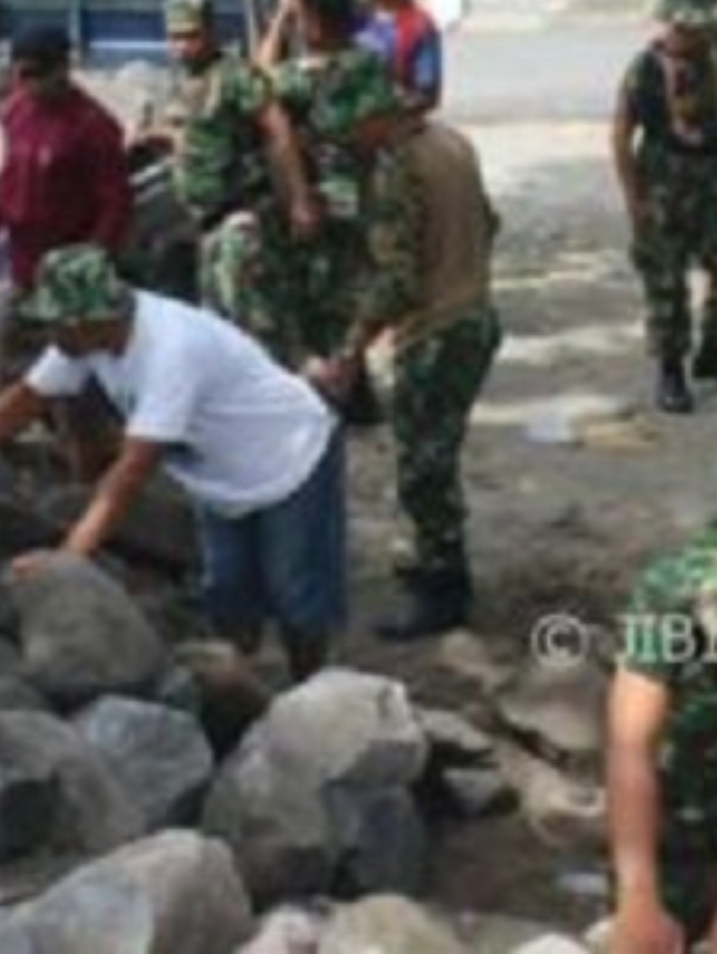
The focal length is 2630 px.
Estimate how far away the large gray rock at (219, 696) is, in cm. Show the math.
Opposite edges: (184, 641), (228, 752)
Physical size ≈ 27.4 cm
Apparent size = √((228 − 184)² + (752 − 641)²) = 119 px
Distance from the camera = focal length × physical size ÷ apparent size = 2630 × 27.4 ÷ 119 = 605.6 cm
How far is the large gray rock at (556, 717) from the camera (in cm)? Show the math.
Opposite edges: (494, 710), (604, 710)
Physical size ≈ 27.1 cm
Apparent size = 604 − 494 = 110 px
Distance from the camera = focal length × physical size ÷ apparent size = 2630 × 27.1 ÷ 110 = 647.9 cm
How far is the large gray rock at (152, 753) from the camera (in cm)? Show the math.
Opposite edges: (103, 696), (193, 820)
Physical size ≈ 32.6 cm
Apparent size = √((193 − 103)² + (820 − 696)²) = 153 px
Distance from the camera = focal length × physical size ÷ apparent size = 2630 × 32.6 ÷ 153 = 560.4 cm
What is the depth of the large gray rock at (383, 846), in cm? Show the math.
Opposite edges: (376, 786), (376, 892)
Physical size ≈ 21.9 cm
Apparent size = 892 − 786 = 106 px
Distance from the camera = focal length × physical size ÷ apparent size = 2630 × 21.9 ÷ 106 = 543.4 cm
